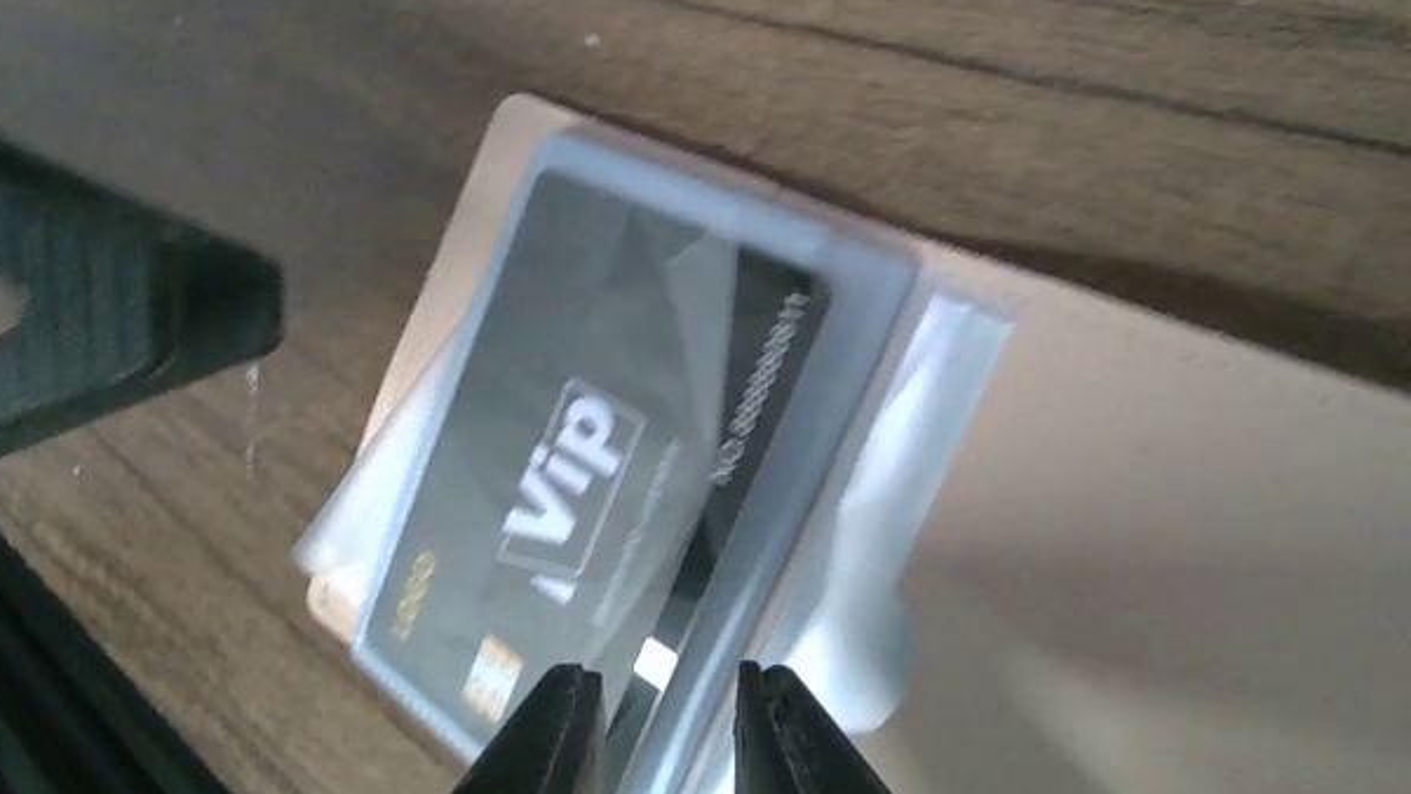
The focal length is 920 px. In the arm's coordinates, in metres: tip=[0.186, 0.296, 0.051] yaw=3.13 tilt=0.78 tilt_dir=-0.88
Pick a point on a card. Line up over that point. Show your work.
Card: pixel (566, 485)
Going straight down, the gripper lands at: (803, 674)
Error right in the image ≈ -0.034 m
Error up in the image ≈ 0.026 m
Image right, in the arm's axes = (cos(yaw), sin(yaw)) = (cos(3.13), sin(3.13)) = (-1.000, 0.012)
Image up, in the arm's axes = (-sin(yaw), cos(yaw)) = (-0.012, -1.000)
Move = error right × image right + error up × image up = -0.034 × (-1.000, 0.012) + 0.026 × (-0.012, -1.000) = (0.034, -0.026) m
Target = tip + move = (0.186, 0.296) + (0.034, -0.026) = (0.220, 0.270) m
Length of the move = √(0.034² + (-0.026)²) = 0.043 m
Lined up before moving (within 0.02 m)? 0.043 ≥ 0.02, so no
